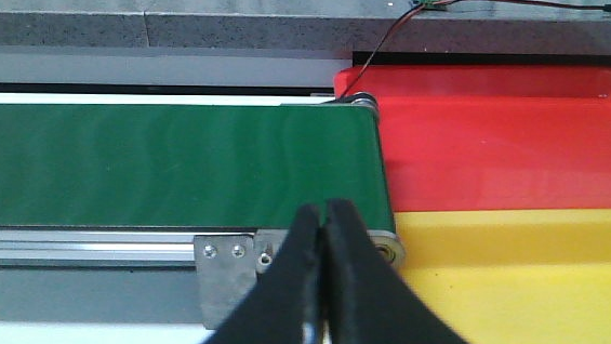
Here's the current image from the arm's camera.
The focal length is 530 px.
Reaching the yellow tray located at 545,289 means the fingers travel 14 centimeters to the right, 16 centimeters down and 18 centimeters forward.
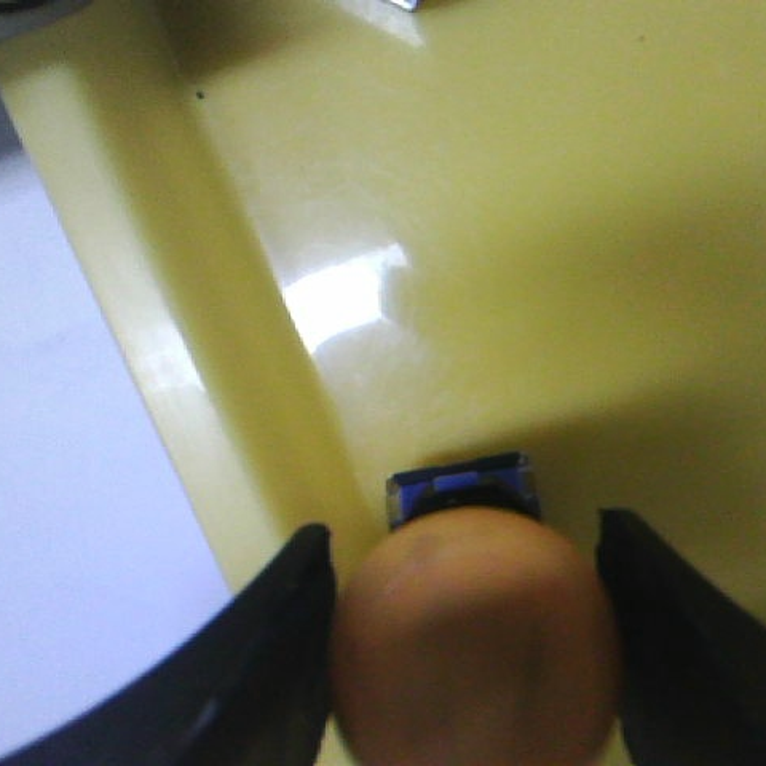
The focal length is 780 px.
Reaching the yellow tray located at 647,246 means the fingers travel 4 centimeters to the right, 4 centimeters up and 7 centimeters forward.
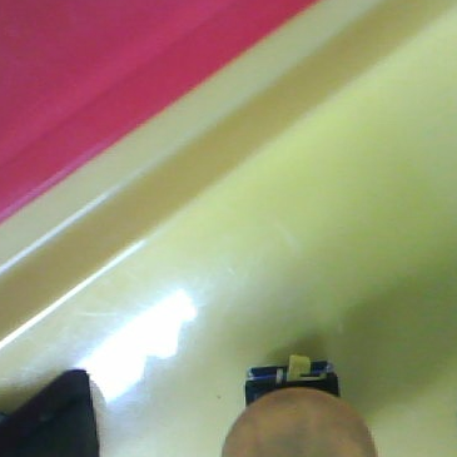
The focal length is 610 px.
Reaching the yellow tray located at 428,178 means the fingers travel 5 centimeters to the right, 1 centimeter up and 12 centimeters forward.
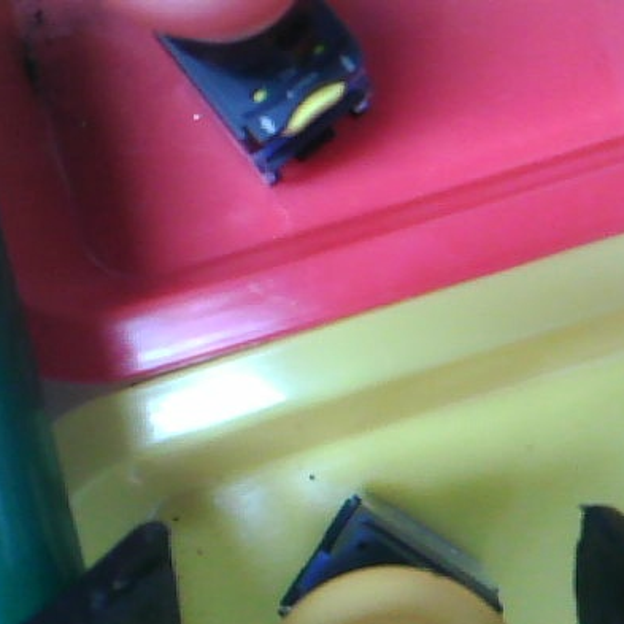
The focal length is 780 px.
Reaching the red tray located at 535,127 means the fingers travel 4 centimeters to the right, 6 centimeters up and 10 centimeters forward.
